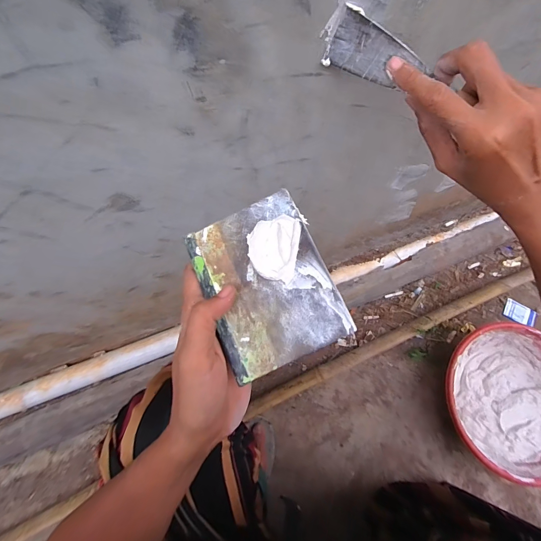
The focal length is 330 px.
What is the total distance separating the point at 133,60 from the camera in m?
0.194

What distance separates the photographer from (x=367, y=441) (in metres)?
0.660

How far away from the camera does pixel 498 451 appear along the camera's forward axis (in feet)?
1.962

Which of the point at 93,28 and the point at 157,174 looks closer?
the point at 93,28

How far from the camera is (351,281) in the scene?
2.248ft

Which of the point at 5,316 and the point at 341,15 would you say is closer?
the point at 341,15

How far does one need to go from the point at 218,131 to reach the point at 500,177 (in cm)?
21.3

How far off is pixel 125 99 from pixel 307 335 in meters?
0.200

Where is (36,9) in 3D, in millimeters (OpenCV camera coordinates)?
(-113, -128, 158)

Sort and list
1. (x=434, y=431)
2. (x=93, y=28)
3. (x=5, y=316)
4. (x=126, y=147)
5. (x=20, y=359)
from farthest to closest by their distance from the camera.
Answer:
(x=434, y=431), (x=20, y=359), (x=5, y=316), (x=126, y=147), (x=93, y=28)

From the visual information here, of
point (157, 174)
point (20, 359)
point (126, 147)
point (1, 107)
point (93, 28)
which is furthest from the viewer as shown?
point (20, 359)

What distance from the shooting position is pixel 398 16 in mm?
217

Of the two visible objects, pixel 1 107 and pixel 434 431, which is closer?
pixel 1 107

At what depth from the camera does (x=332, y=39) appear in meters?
0.217

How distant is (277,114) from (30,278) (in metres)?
0.315

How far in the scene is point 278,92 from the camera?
248 mm

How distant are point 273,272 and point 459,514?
1.331ft

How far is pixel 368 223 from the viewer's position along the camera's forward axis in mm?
566

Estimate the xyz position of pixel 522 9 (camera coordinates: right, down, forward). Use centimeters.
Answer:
(21.0, -21.8, 24.3)

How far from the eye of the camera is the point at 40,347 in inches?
22.07

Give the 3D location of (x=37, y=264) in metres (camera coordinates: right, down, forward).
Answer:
(-0.236, -0.009, 0.351)

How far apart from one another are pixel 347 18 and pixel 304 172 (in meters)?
0.164

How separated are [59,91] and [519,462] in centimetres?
82.5
